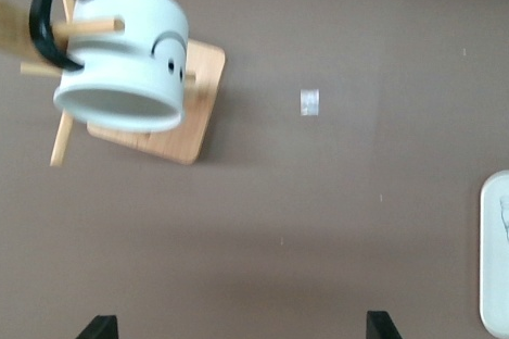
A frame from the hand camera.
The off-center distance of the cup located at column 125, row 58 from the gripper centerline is 9 centimeters to the left.
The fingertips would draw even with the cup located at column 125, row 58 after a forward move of 13 centimeters.
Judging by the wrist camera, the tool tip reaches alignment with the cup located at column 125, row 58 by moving up.
